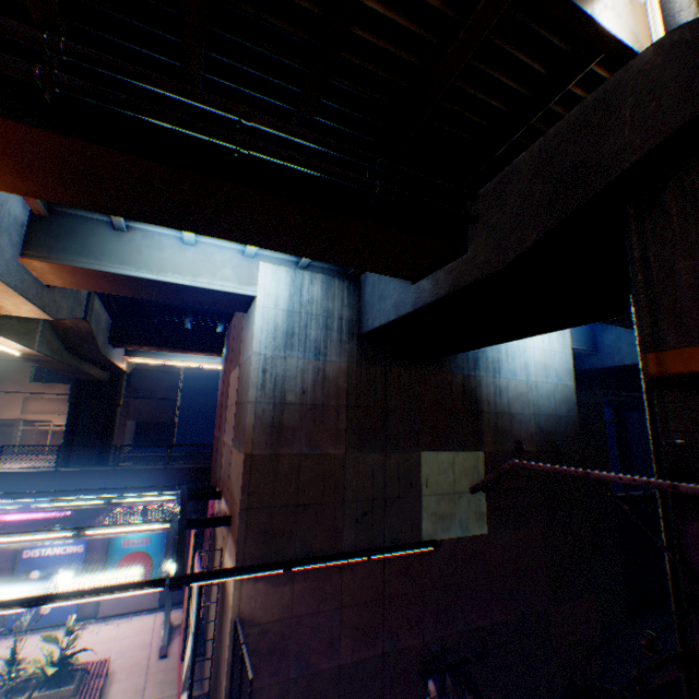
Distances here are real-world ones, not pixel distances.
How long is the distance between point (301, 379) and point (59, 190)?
731 cm

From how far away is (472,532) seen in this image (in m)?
13.0

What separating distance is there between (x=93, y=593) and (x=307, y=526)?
5309 millimetres

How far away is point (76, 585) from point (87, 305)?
13.8 metres

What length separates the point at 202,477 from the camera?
20.2 metres

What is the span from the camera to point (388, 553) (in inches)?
379

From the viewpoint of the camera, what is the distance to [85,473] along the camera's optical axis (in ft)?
59.2

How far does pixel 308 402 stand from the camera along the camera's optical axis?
36.9 ft

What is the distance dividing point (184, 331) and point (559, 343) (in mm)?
20192

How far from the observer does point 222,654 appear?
1002 cm

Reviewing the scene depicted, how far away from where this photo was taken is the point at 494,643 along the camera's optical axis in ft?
41.4

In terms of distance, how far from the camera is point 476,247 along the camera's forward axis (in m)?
7.53

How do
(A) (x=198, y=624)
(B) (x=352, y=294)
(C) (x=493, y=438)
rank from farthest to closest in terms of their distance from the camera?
(C) (x=493, y=438), (B) (x=352, y=294), (A) (x=198, y=624)

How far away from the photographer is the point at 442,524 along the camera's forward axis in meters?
12.6

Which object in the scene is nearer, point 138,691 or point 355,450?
point 355,450

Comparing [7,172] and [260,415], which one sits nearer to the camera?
[7,172]

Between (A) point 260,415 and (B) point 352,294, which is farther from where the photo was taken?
(B) point 352,294

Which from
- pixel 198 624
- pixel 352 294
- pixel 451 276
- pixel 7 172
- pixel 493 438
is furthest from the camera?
pixel 493 438

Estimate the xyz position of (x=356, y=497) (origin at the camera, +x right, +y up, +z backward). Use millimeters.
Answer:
(231, -4823, -11391)

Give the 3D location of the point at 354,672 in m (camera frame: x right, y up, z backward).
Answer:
(0.15, -9.65, -10.45)

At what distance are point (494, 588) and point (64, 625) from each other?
19.7 metres

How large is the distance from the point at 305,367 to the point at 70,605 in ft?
58.0

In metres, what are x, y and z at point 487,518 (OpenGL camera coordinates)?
(5.31, -6.48, -13.43)
